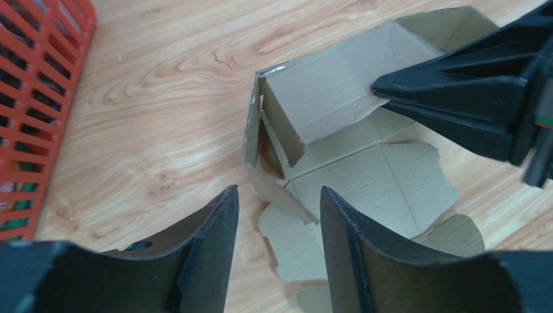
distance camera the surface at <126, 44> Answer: 28.1 cm from the camera.
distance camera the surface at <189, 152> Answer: 27.1 cm from the camera.
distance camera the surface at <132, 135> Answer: 26.8 cm from the camera.
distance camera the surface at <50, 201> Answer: 25.3 cm from the camera.
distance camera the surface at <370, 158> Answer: 28.7 cm from the camera.
